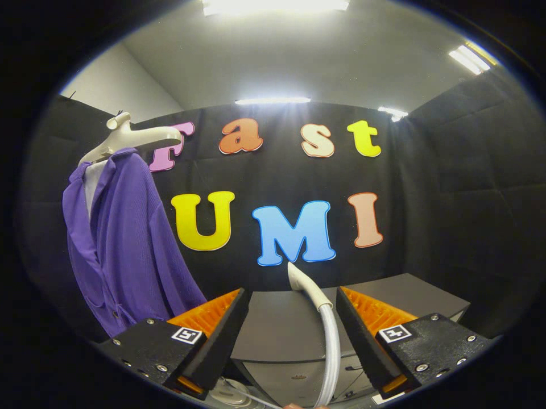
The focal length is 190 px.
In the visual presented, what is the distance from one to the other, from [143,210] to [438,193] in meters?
1.073

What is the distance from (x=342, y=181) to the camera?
86.7 centimetres

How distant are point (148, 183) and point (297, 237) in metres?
0.673

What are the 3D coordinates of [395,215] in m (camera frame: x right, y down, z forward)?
(0.641, 0.061, 0.828)

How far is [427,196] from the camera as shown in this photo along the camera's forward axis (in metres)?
0.688

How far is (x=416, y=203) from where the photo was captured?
2.489 ft

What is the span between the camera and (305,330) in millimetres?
279

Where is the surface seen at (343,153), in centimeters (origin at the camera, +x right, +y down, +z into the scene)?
(36.4, -31.0, 89.4)

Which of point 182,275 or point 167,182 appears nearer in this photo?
point 182,275

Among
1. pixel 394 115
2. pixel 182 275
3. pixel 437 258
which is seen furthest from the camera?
pixel 394 115

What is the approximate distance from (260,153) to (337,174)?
400mm

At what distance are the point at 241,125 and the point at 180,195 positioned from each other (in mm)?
521

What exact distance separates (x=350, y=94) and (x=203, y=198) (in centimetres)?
299.1

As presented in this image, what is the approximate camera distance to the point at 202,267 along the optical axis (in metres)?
0.787

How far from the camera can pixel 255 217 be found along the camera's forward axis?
2.758 ft

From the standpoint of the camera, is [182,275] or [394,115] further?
[394,115]

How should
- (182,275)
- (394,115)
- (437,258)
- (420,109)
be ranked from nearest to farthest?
(182,275)
(437,258)
(420,109)
(394,115)

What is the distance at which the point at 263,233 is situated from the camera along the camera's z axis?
828 mm

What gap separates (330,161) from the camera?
0.887 metres

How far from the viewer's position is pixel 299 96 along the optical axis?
2599 mm

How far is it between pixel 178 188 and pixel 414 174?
48.01 inches

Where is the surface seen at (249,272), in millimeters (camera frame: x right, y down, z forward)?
(-113, 355, 793)
